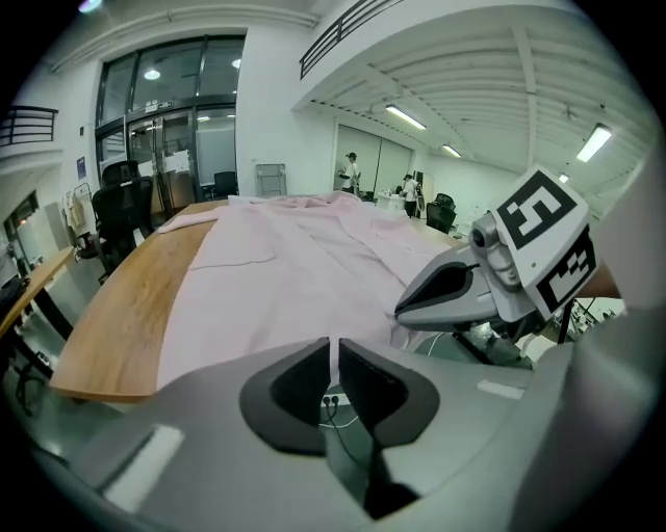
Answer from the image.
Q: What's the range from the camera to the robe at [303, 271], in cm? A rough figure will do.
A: Roughly 24 centimetres.
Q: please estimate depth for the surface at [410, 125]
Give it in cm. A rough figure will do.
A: Close to 322 centimetres.
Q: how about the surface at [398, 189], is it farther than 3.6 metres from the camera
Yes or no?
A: Yes
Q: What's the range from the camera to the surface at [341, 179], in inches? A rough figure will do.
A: About 161 inches.
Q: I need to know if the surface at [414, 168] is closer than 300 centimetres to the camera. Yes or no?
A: No
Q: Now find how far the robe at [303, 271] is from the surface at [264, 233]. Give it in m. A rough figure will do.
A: I get 0.16 metres.
